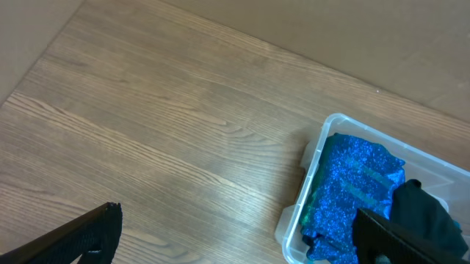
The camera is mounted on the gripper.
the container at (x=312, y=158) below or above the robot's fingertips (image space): above
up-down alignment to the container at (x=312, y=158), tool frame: 15.7 centimetres down
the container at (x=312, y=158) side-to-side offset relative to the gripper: 13.6 centimetres to the right
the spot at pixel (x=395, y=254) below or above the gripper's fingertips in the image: below
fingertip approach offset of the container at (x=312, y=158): 29.3 centimetres
